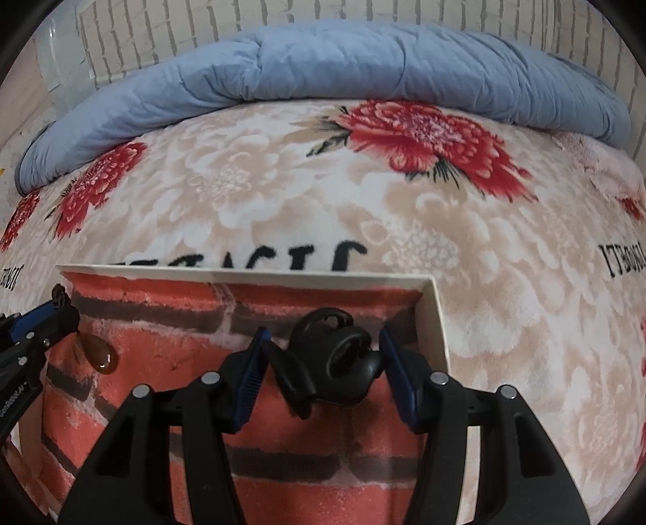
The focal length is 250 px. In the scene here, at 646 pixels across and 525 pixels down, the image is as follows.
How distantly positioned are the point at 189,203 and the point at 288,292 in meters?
0.151

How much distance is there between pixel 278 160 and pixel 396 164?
0.394ft

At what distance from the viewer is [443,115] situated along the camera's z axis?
31.9 centimetres

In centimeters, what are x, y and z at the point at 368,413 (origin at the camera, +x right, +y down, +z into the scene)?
(2.3, 7.7, 11.2)

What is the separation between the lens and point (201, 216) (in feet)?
0.644

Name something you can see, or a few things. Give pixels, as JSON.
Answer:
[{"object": "white brick-pattern wall", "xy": [283, 17]}, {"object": "amber teardrop pendant", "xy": [98, 355]}]

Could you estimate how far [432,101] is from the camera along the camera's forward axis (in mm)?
336

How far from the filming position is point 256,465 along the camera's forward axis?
0.313 ft

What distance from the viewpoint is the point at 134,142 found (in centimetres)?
34.2

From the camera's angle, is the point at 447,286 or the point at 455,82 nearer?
the point at 447,286

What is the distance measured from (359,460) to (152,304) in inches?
6.59

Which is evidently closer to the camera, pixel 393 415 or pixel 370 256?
pixel 393 415

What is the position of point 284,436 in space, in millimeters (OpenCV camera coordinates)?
(-20, 89, 106)

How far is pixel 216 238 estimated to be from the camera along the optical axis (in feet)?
0.589

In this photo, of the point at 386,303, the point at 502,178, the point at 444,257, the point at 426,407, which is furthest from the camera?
the point at 502,178

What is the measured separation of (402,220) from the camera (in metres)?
0.180

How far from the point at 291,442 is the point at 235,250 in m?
0.132

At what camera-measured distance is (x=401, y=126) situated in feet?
0.932
